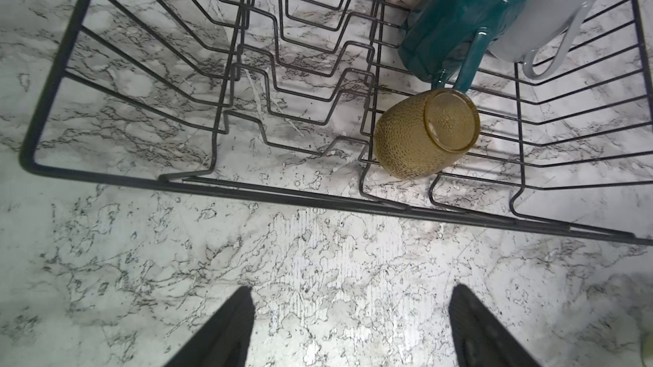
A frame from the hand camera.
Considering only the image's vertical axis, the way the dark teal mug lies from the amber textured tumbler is up.
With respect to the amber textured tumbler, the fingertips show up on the left side of the frame.
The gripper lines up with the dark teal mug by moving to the right.
